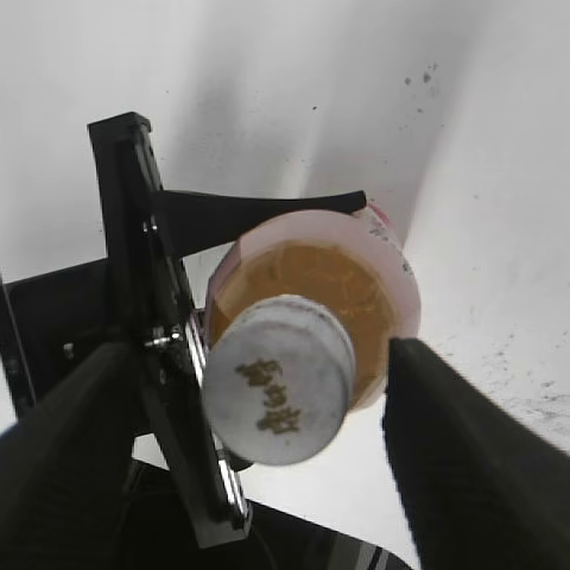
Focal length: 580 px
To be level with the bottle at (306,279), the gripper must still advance 0.03 metres.
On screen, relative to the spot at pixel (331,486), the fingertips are higher.
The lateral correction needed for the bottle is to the right.
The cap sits 0.02 metres from the gripper's fingertips.
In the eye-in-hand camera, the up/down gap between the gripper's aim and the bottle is 0.01 metres up.
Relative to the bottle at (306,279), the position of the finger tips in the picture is lower.
